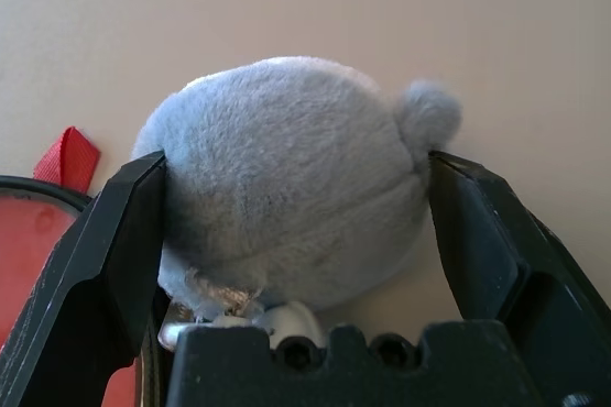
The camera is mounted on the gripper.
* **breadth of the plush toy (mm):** 75
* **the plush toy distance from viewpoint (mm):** 116
